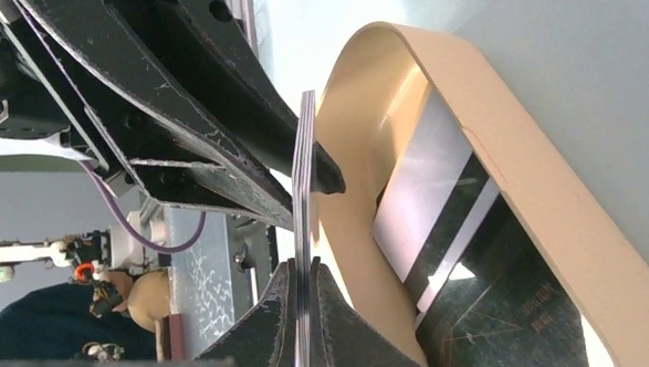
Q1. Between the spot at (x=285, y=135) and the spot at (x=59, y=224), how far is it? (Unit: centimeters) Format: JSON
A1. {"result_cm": 205.3}

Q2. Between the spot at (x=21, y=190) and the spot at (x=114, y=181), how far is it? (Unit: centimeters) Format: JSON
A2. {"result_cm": 205.5}

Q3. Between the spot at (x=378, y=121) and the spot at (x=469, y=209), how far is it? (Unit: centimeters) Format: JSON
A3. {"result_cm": 8.8}

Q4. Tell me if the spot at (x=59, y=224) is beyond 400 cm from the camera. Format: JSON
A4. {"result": false}

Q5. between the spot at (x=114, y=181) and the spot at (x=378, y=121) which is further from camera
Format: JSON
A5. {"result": "spot at (x=378, y=121)"}

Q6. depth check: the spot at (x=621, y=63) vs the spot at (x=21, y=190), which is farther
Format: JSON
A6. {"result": "spot at (x=21, y=190)"}

